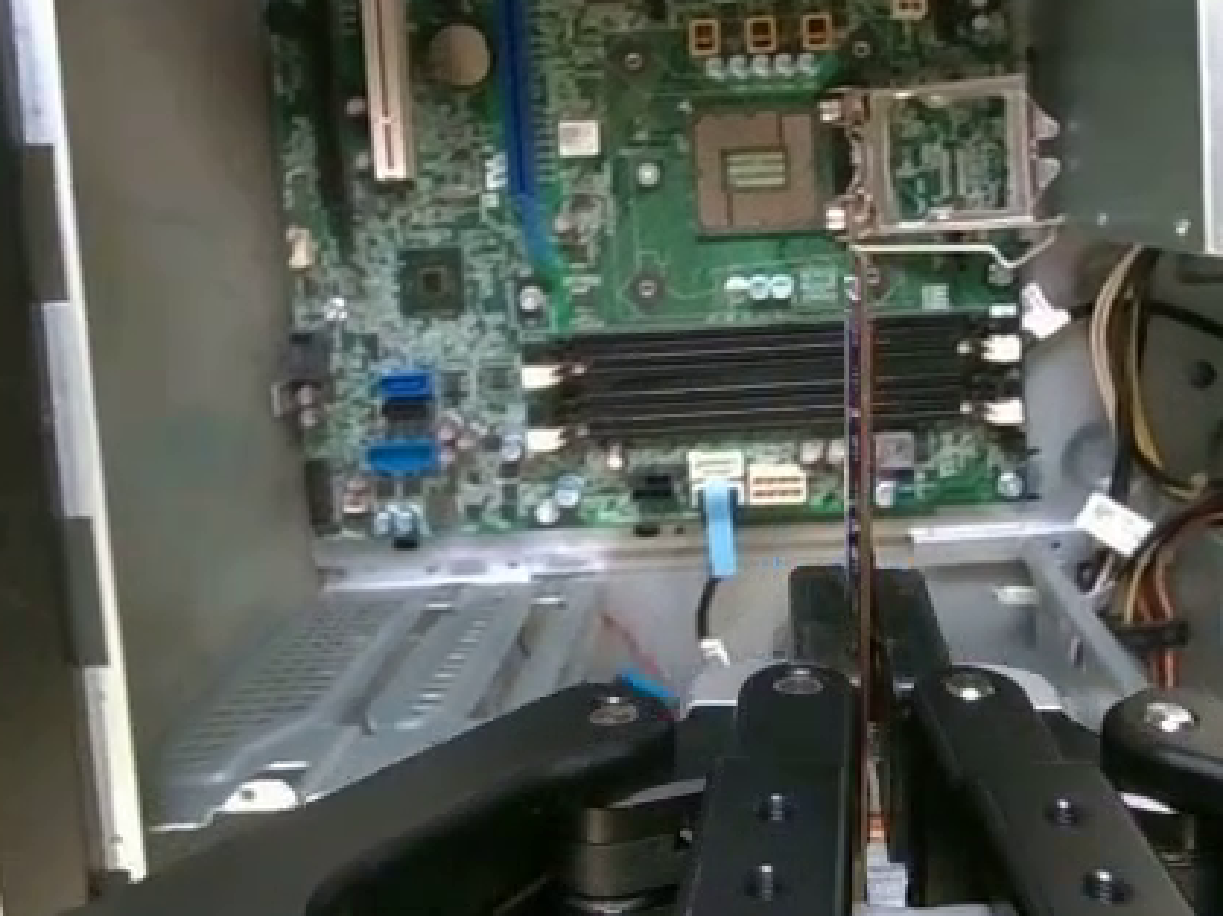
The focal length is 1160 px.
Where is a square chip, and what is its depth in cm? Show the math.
Position in the image: (757, 158)
Edges: (697, 174), (819, 169)
Apparent size = sqrt((819 - 697)^2 + (174 - 169)^2) = 122 px
Real size: about 4.0 cm
Depth = focal length * real size / apparent size = 1160 * 4.0 / 122 = 38.0 cm
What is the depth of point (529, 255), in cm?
38.6
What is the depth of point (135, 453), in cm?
29.2
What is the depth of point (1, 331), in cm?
23.1
